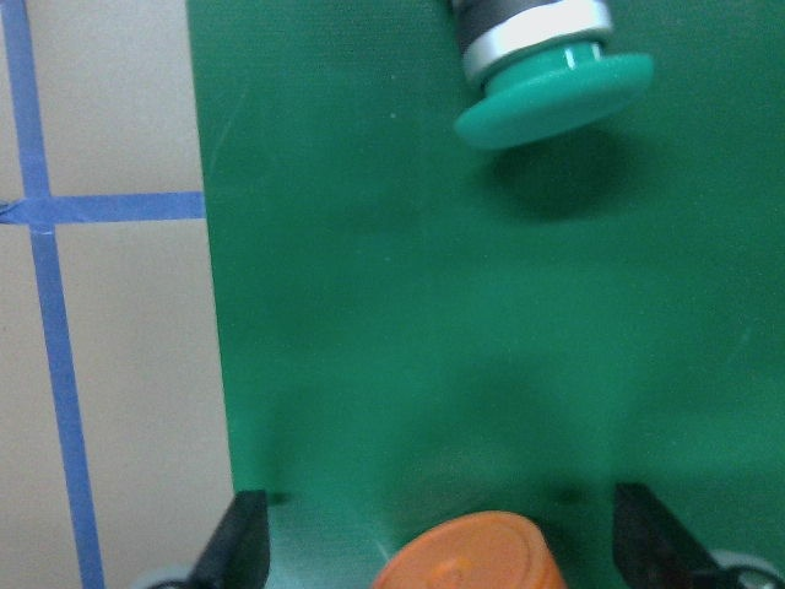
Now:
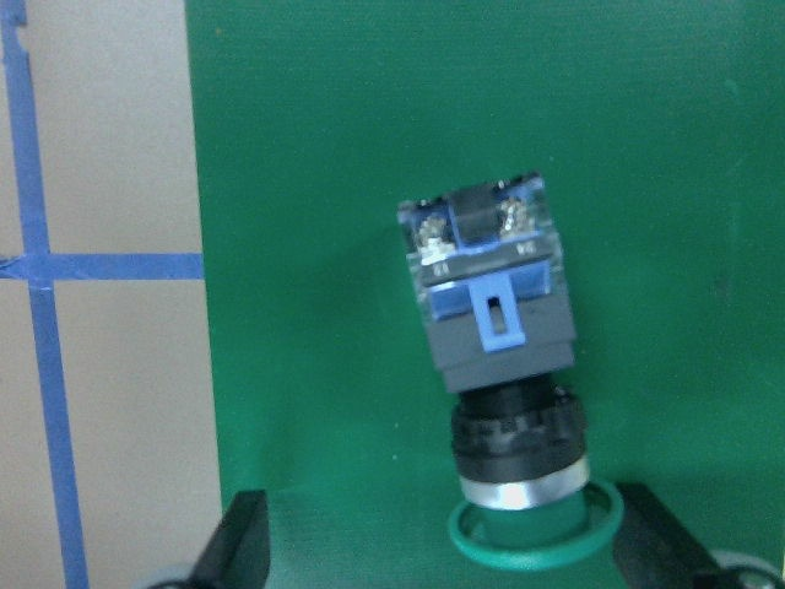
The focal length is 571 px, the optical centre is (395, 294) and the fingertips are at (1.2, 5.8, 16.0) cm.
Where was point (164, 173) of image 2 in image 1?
[165, 109]
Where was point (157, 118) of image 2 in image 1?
[156, 52]
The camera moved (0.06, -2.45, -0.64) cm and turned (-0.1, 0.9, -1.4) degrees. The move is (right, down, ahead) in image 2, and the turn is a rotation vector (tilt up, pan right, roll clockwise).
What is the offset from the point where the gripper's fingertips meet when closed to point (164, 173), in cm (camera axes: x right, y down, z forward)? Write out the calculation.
Same point in image 1: (165, 109)
Lens distortion: small
With the camera's turn undone = (165, 109) rotated by (0.1, -0.9, 1.4) degrees = (159, 101)
Disparity in y = 101 - 173 = -72 px
Pixels from centre = 101 - 294 = -193 px
Depth = (focal length * move down - pixels from centre * move ahead) / disparity = (571 * (-2.45) - (-193) * (-0.64)) / (-72) = (-1398.95 - 123.52) / (-72) = -1522.47 / (-72) = 21.1 cm
Right of the camera = (x - centre x) * depth / focal length = (164 - 395) * 21.1 / 571 = -8.5 cm
Down from the camera = (y - centre y) * depth / focal length = (173 - 294) * 21.1 / 571 = -4.5 cm
Offset = (right, down, depth) - fingertips = (-8.5, -4.5, 21.1) - (1.2, 5.8, 16.0) = (-9.7, -10.3, 5.1) cm
Would closing now pinch that exact spot? no
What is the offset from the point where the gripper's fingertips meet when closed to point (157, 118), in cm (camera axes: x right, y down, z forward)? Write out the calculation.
Same point in image 1: (156, 52)
Lens distortion: small
With the camera's turn undone = (156, 52) rotated by (0.1, -0.9, 1.4) degrees = (151, 43)
Disparity in y = 43 - 118 = -75 px
Pixels from centre = 43 - 294 = -251 px
Depth = (focal length * move down - pixels from centre * move ahead) / disparity = (571 * (-2.45) - (-251) * (-0.64)) / (-75) = (-1398.95 - 160.64) / (-75) = -1559.59 / (-75) = 20.8 cm
Right of the camera = (x - centre x) * depth / focal length = (157 - 395) * 20.8 / 571 = -8.7 cm
Down from the camera = (y - centre y) * depth / focal length = (118 - 294) * 20.8 / 571 = -6.4 cm
Offset = (right, down, depth) - fingertips = (-8.7, -6.4, 20.8) - (1.2, 5.8, 16.0) = (-9.9, -12.2, 4.8) cm
Would closing now pinch that exact spot? no
